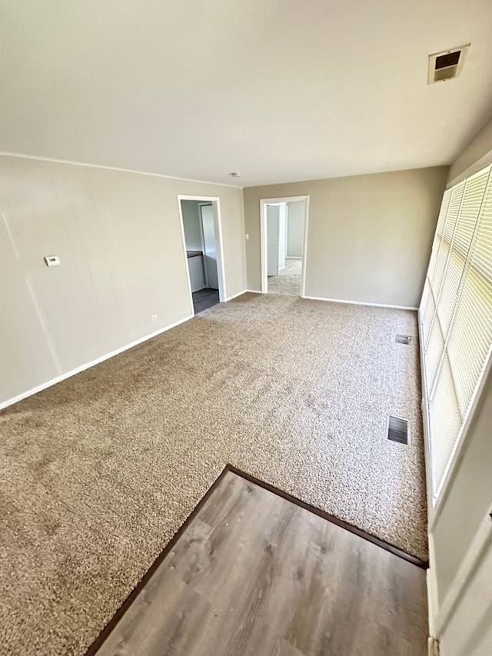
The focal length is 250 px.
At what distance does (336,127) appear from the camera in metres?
1.93

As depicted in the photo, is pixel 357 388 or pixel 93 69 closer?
pixel 93 69

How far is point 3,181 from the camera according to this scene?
220cm

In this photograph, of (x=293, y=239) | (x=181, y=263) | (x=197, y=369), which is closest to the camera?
(x=197, y=369)

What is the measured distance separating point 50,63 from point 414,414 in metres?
3.17

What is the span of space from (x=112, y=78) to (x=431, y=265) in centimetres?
420

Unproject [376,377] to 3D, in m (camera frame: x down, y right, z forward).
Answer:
(0.53, 1.40, 2.67)

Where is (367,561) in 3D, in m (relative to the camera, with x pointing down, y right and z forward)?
(1.18, 0.62, 1.25)

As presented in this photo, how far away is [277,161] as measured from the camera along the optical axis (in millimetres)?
2969

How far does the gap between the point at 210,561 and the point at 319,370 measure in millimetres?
1995

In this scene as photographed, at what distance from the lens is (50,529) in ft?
4.70

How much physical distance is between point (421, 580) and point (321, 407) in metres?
1.21

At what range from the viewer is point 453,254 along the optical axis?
2.21 meters

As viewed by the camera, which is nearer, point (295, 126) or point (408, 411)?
point (295, 126)

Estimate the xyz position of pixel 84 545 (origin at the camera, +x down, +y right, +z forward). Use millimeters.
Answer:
(1190, -885, 1353)

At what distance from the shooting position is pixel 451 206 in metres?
2.76

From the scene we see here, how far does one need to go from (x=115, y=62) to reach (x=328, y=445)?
249 centimetres

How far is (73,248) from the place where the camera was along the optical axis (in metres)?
2.76

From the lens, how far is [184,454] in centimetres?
187

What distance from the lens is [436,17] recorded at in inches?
34.1

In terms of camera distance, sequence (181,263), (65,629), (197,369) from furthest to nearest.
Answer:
(181,263) > (197,369) > (65,629)

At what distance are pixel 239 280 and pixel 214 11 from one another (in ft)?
16.0

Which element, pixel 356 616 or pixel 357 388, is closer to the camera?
pixel 356 616
